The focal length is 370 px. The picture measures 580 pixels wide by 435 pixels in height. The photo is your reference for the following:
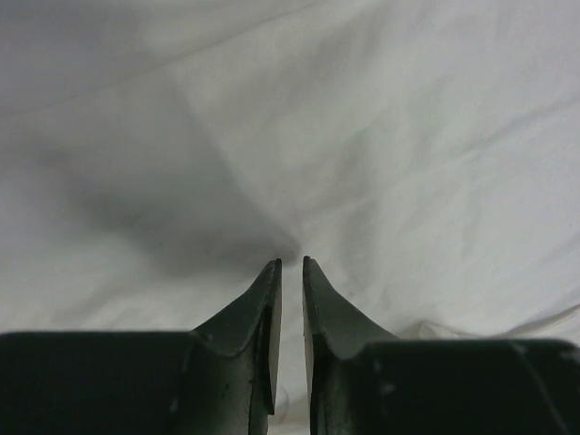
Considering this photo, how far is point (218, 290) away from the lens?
163mm

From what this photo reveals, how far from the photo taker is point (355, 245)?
6.61 inches

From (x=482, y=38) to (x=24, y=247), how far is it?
0.170 m

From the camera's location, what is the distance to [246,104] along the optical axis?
0.380ft

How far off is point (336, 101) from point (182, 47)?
50 mm

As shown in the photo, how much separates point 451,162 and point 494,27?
0.051 meters

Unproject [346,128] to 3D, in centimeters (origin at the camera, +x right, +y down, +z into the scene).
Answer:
(2.0, -3.1, 13.0)

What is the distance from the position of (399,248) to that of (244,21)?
0.399 feet

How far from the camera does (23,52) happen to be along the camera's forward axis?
93 mm

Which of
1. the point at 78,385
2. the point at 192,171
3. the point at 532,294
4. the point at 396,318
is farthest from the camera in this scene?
the point at 532,294

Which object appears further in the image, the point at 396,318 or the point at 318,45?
the point at 396,318

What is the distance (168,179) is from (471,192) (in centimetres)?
13.0

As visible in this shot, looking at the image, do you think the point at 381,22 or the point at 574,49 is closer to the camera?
the point at 381,22

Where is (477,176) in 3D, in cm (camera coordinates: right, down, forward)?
(8.2, -1.8, 16.1)

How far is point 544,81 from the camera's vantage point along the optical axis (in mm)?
139

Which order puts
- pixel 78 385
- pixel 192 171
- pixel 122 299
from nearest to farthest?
pixel 78 385, pixel 192 171, pixel 122 299

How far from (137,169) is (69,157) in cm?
1.9

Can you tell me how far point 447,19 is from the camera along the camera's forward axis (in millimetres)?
115

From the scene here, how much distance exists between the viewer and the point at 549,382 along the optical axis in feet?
0.102

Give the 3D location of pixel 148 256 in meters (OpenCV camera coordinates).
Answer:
(-0.054, 0.015, 0.142)

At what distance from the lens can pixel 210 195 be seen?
132 millimetres

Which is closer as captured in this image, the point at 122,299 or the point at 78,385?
the point at 78,385

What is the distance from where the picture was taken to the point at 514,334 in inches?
10.82
